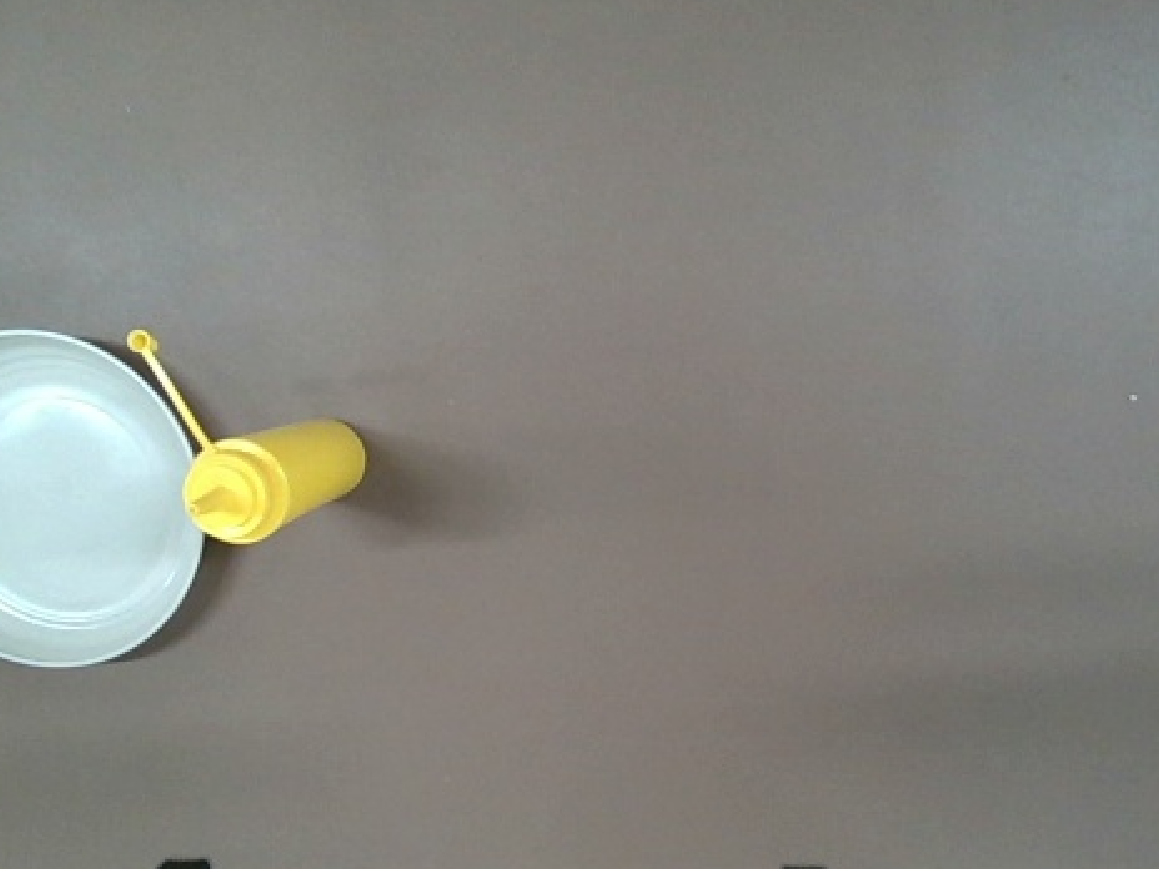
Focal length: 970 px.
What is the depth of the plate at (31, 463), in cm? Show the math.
True span ≈ 19.9 cm
Edges: (16, 331), (55, 666)
Span in the image = √((55 - 16)² + (666 - 331)²) = 337 px
Distance = focal length · true span / span in the image = 970 · 19.9 / 337 = 57.3 cm
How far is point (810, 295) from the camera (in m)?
0.537
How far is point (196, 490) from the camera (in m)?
0.424
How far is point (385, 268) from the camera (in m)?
0.548
